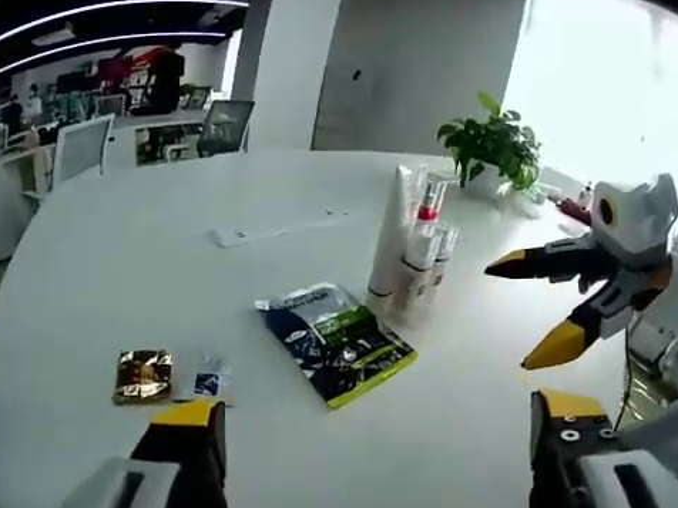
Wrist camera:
What's the depth to the gold sachet at (x=143, y=376)?

23 cm

How far from the camera would you say the spot at (x=497, y=302) is?

41 cm

Say how far the gold sachet at (x=143, y=376) is from the spot at (x=497, y=302).

48 cm

